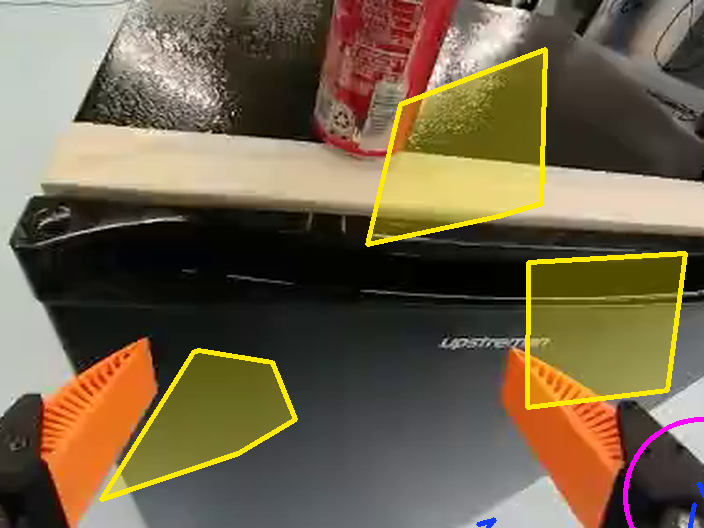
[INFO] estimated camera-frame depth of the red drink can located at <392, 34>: 20.3 centimeters.
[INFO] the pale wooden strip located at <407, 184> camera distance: 25.0 centimeters.
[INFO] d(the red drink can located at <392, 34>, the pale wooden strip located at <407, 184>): 7.8 centimeters.
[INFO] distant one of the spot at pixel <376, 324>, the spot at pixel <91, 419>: The spot at pixel <376, 324>.
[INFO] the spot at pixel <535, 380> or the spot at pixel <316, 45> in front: The spot at pixel <535, 380>.
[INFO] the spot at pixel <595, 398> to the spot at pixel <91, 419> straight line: 15.9 centimeters.
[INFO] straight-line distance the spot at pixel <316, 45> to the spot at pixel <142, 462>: 34.8 centimeters.
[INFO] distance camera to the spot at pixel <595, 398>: 14.9 centimeters.
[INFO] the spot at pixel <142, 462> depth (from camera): 32.7 centimeters.
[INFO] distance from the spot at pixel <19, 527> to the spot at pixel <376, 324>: 16.4 centimeters.
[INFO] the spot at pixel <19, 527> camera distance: 10.5 centimeters.
